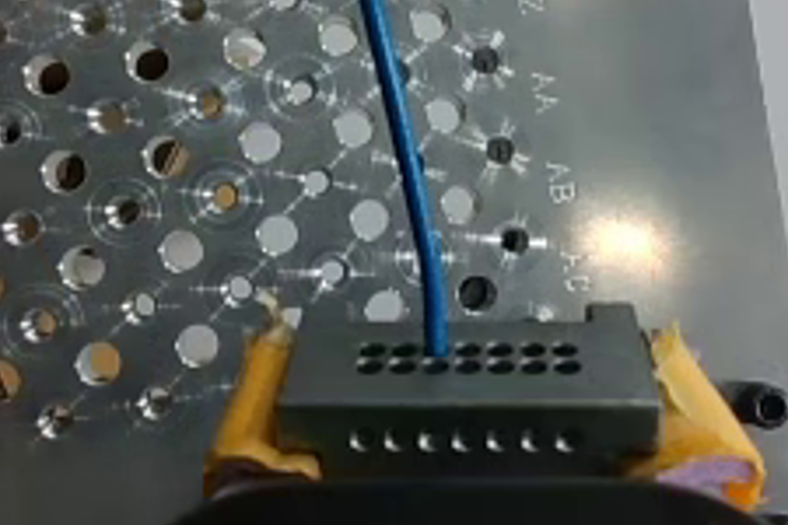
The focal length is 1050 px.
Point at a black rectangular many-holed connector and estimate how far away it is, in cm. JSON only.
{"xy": [537, 404], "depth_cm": 11.1}
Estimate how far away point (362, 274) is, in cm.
22.4
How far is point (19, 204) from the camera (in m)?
0.215
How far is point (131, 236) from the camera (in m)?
0.218
